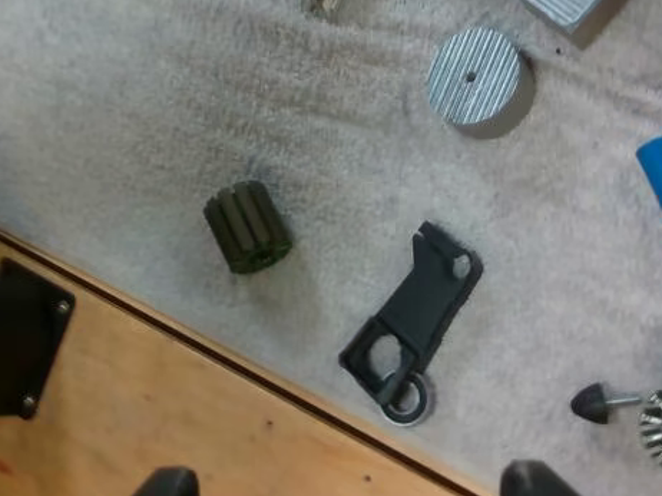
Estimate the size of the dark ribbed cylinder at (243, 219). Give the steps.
Real size ≈ 5.2 cm
Edges: (228, 187), (267, 266)
Size in pixels = √((267 - 228)² + (266 - 187)²) = 88 px
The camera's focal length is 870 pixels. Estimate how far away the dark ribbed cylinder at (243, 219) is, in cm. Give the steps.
Depth = focal length × real size / size in pixels = 870 × 5.2 / 88 = 51.4 cm
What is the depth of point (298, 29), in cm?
53.0
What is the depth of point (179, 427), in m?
0.546
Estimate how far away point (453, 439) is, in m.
0.456
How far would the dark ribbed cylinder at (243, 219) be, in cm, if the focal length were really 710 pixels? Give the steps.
Depth = focal length × real size / size in pixels = 710 × 5.2 / 88 = 42.0 cm
